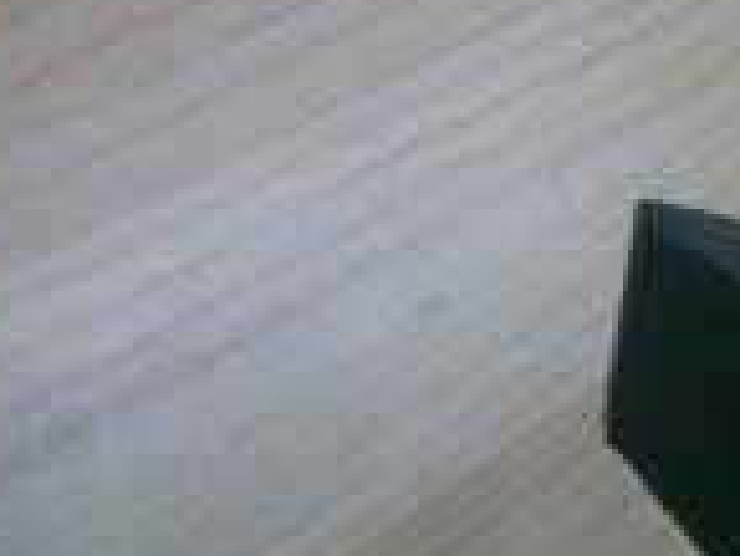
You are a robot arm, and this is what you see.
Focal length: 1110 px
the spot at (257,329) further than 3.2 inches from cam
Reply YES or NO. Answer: YES
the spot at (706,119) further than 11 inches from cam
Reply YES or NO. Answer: NO
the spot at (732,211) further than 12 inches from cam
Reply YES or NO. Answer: NO
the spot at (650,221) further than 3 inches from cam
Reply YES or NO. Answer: YES
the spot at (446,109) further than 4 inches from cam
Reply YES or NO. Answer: YES
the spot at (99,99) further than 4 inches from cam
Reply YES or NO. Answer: YES
